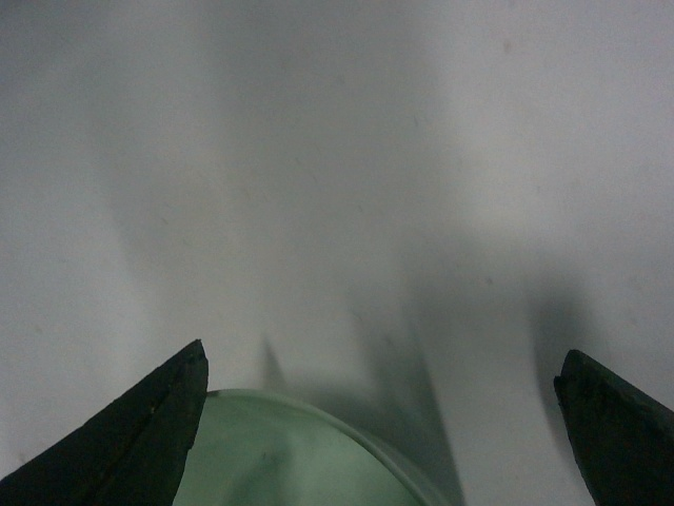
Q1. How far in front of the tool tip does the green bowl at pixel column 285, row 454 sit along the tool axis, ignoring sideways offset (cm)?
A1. 1.2 centimetres

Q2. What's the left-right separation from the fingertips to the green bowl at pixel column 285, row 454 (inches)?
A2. 1.2 inches to the left

